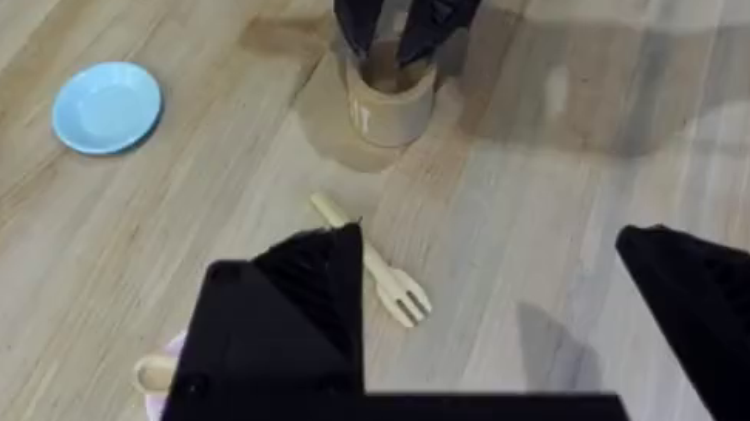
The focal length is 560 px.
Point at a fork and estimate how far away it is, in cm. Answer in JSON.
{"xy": [402, 293], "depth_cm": 36.0}
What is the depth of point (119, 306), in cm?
36.3
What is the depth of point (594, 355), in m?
0.344
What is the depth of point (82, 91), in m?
0.425
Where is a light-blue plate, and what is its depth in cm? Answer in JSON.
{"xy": [110, 101], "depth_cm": 42.4}
